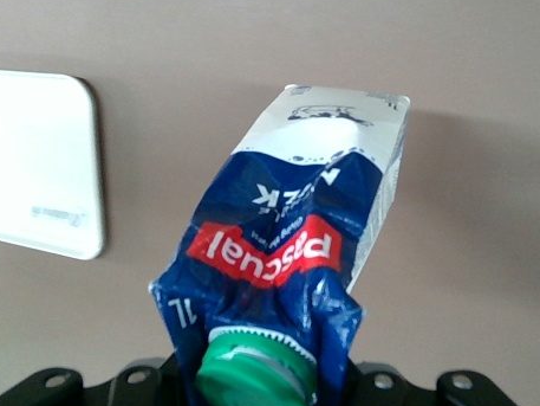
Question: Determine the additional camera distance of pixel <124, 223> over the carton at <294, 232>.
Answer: Depth-wise, pixel <124, 223> exceeds the carton at <294, 232> by 411 mm.

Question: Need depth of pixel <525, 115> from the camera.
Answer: Looking through the camera, pixel <525, 115> is about 349 mm away.

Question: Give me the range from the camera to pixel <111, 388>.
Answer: The camera depth at pixel <111, 388> is 112 mm.

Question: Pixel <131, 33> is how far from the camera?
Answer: The camera is separated from pixel <131, 33> by 466 mm.

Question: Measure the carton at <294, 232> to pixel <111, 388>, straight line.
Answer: Going straight from the carton at <294, 232> to pixel <111, 388> covers 61 mm.

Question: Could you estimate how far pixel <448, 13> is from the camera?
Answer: Pixel <448, 13> appears at a camera distance of 348 mm.

